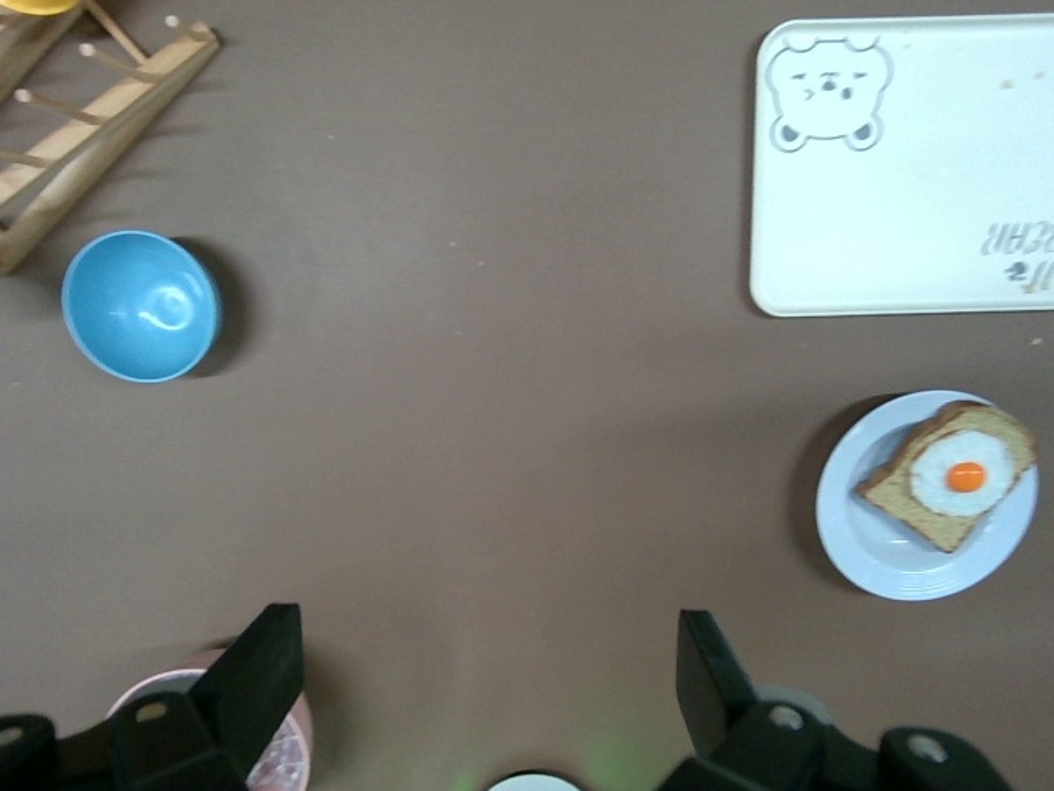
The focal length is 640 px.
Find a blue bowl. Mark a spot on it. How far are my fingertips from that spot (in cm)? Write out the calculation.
Where the fingertips would meet: pixel (492, 644), depth ≈ 16.4 cm
Blue bowl: pixel (140, 300), depth ≈ 60.0 cm
Ahead = object depth - fingertip depth = 60.0 - 16.4 = 43.6 cm
Right of the fingertips ≈ -36.1 cm
Down from the fingertips ≈ -15.9 cm
Total distance = √(ahead² + right² + down²) = √(43.6² + (-36.1)² + (-15.9)²) = 58.8 cm
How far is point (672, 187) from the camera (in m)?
0.607
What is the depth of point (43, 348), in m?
0.623
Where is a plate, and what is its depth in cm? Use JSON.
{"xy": [873, 547], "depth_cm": 65.6}
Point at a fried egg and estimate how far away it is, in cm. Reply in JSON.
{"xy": [964, 473], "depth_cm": 58.4}
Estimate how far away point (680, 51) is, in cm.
58.5
